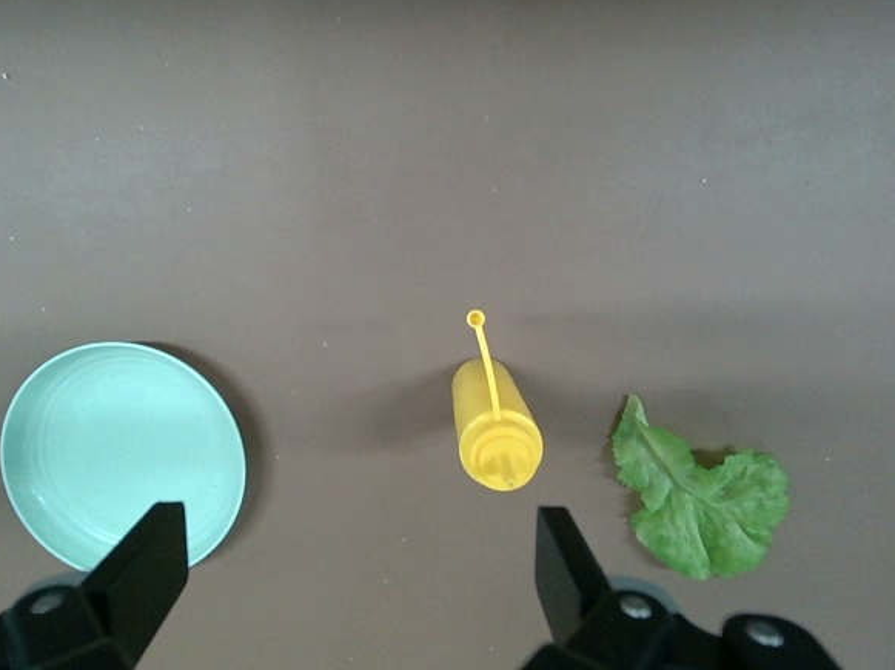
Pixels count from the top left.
### sideways offset the yellow squeeze bottle vs gripper
Give it in inches.
2.4 right

### How long is a straight line from the fingertips to the lettuce leaf in inches? Just the number.
15.5

### how far do I still have to push forward to be even with the yellow squeeze bottle
Give it in inches. Just the number.
6.5

